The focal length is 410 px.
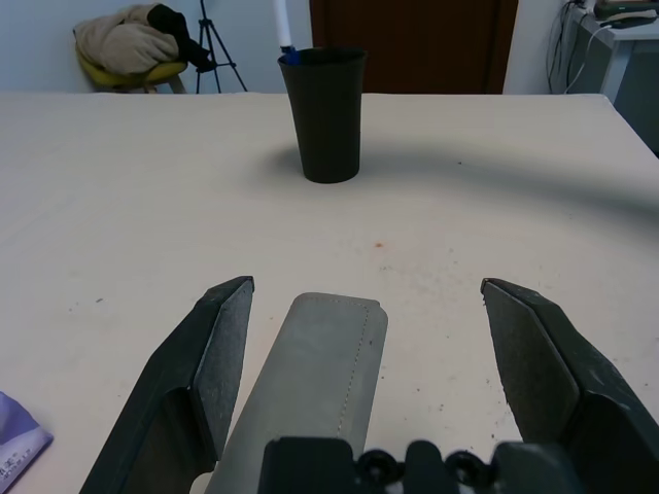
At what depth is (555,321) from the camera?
0.09 metres

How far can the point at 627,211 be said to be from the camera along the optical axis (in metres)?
0.32

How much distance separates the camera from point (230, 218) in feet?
1.21

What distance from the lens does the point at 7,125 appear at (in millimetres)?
678

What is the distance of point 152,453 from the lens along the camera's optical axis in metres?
0.07

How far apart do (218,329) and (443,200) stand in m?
0.30

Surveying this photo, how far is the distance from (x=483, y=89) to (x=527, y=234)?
6.087ft

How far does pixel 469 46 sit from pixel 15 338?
2.02 meters

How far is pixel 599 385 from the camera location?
7.4 centimetres

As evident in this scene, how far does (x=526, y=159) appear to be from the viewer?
41.5cm

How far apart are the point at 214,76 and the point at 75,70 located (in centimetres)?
79.8

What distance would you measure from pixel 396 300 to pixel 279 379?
10.3cm

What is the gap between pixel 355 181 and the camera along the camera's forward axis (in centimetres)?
40.6

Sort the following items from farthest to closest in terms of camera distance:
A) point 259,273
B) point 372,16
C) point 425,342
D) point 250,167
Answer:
point 372,16
point 250,167
point 259,273
point 425,342

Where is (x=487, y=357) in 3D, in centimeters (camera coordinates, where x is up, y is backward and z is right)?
(-6.1, -22.2, 8.7)

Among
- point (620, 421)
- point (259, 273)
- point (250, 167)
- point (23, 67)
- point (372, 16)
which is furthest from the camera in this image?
point (372, 16)

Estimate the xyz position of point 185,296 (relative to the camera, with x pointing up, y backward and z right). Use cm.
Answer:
(-3.5, -28.6, -10.2)

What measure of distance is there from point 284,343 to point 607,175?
346mm

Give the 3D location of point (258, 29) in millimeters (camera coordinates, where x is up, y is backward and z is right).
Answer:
(1103, -2018, -359)

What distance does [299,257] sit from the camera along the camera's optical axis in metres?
0.31

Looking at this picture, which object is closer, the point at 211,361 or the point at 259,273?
the point at 211,361

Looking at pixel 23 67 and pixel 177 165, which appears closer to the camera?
pixel 177 165

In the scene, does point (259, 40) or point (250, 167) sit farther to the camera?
point (259, 40)
